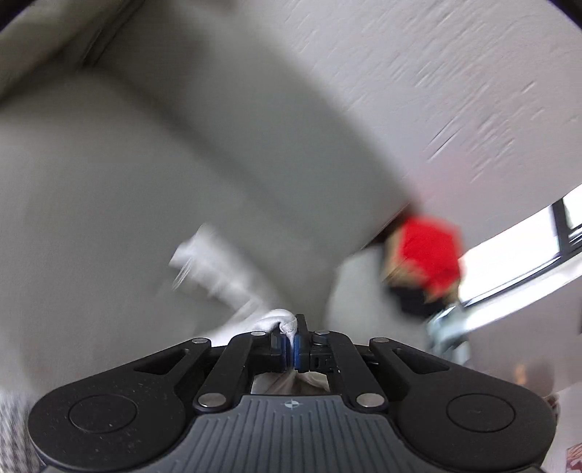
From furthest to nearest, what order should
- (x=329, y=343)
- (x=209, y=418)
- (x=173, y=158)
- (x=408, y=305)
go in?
(x=408, y=305) → (x=173, y=158) → (x=329, y=343) → (x=209, y=418)

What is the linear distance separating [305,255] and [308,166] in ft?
0.634

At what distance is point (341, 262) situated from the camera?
25.95 inches

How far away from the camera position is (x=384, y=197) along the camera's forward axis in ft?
1.983

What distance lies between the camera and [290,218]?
600mm

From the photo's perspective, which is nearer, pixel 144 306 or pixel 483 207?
pixel 144 306

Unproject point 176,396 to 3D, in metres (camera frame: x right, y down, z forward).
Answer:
(-0.030, 0.035, 0.060)

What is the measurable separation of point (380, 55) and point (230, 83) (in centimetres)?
33.8

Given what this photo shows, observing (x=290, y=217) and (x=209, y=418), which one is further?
(x=290, y=217)

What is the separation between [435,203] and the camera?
68.8 cm

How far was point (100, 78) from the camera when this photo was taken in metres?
0.382

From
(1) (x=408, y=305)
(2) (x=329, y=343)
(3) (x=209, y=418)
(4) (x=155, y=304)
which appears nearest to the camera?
(3) (x=209, y=418)

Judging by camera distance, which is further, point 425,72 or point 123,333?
point 425,72

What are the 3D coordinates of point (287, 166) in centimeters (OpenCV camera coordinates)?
(-1.2, -20.4, 55.3)

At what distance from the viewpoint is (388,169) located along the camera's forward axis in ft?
1.915

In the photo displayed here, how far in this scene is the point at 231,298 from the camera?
0.398 metres

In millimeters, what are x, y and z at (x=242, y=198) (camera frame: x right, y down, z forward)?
(-100, -125, 525)

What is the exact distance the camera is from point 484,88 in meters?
0.429

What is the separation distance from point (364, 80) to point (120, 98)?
0.540 m

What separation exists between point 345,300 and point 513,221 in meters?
0.642

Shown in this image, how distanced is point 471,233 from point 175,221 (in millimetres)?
820

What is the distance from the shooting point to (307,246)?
59.7 centimetres

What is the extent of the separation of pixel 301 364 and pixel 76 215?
1.169 feet
